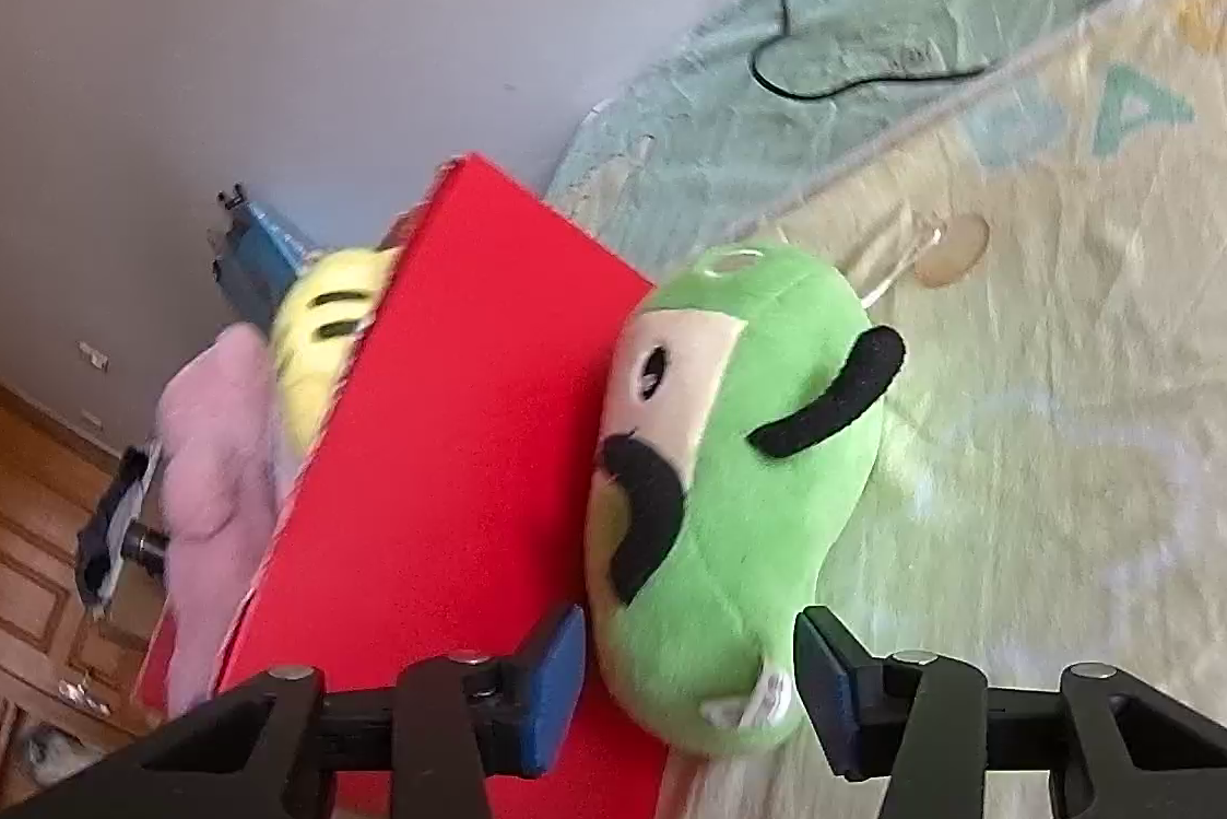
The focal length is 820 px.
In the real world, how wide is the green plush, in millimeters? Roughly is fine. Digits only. 60
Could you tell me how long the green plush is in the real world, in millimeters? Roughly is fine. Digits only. 124
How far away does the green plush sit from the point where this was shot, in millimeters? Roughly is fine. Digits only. 185
